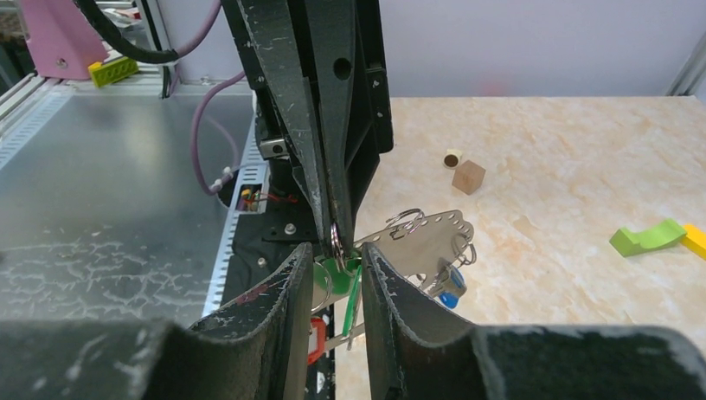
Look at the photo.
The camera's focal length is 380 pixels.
<question>How far does the spot at <557, 153> lie from the point of view of this shot, in m? Answer in JSON.</question>
<answer>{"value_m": 0.587}</answer>
<question>Which of the spot at <595, 204> or the spot at <10, 255> is the shorter distance from the camera? Answer in JSON.</question>
<answer>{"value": "spot at <10, 255>"}</answer>
<question>Find the depth of the spot at <414, 121>. I need it in m. Answer in JSON.</question>
<answer>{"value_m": 0.640}</answer>
<question>Compute the norm of the vector from the spot at <7, 318> to the spot at <557, 153>. I need it in m. Answer in JSON.</question>
<answer>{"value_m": 0.725}</answer>
<question>How far back from the lens is the spot at <7, 318>, in m? Answer in JSON.</question>
<answer>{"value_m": 0.362}</answer>
<question>What's the depth of the spot at <584, 123> in this frame, in m? Answer in JSON.</question>
<answer>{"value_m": 0.651}</answer>
<question>I want to know how far the spot at <595, 204> is from the spot at <414, 121>. I need it in m. Answer in JSON.</question>
<answer>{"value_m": 0.296}</answer>
